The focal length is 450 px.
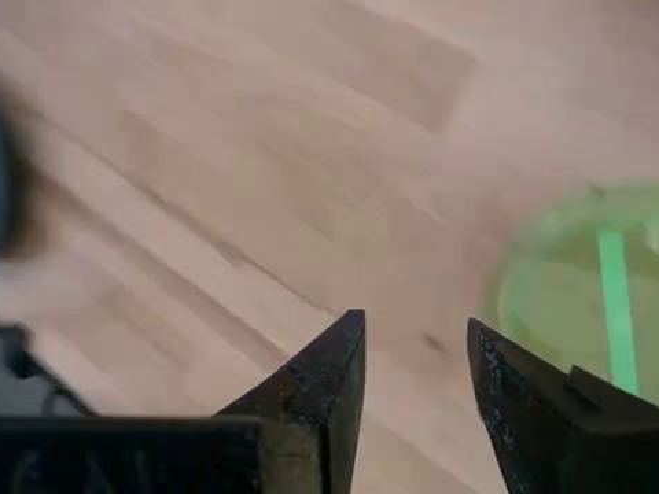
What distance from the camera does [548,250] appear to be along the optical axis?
242 millimetres

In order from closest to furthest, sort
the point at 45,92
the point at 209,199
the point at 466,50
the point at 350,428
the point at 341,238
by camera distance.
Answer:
the point at 350,428
the point at 466,50
the point at 341,238
the point at 209,199
the point at 45,92

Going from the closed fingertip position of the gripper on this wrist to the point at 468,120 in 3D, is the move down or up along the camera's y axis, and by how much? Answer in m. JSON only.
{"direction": "up", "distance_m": 0.093}

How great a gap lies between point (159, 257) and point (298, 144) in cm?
15.8

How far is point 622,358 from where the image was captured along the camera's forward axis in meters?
0.231

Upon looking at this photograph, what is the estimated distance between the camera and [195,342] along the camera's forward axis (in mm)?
372

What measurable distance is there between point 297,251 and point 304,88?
0.110 meters

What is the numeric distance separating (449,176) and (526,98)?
6.0 centimetres

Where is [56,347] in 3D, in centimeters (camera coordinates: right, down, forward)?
(-26.4, 9.9, 45.5)

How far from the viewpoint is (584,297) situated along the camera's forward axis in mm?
236

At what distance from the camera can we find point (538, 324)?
249 mm

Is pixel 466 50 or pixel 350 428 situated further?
pixel 466 50

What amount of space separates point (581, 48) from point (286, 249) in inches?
8.55

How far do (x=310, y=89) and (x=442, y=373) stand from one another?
204 millimetres

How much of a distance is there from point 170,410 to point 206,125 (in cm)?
24.4

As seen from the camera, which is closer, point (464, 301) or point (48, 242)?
point (464, 301)

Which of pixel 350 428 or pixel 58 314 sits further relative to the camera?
pixel 58 314

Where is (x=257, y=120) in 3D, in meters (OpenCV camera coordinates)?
(-0.050, -0.089, 0.317)

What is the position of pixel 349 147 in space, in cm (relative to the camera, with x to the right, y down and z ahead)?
(1.3, -6.4, 28.9)

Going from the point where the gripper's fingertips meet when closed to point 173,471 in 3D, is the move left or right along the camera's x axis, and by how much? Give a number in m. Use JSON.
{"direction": "left", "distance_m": 0.033}

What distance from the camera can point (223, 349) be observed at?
1.180 feet

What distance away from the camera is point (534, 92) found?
0.235 m

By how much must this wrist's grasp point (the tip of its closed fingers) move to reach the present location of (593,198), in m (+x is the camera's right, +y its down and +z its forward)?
(0.122, -0.046, 0.120)

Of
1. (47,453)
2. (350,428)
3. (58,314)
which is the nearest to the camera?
(47,453)

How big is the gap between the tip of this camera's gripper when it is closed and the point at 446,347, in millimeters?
183

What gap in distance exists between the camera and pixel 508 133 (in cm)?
24.4

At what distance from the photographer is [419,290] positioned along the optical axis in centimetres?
28.0
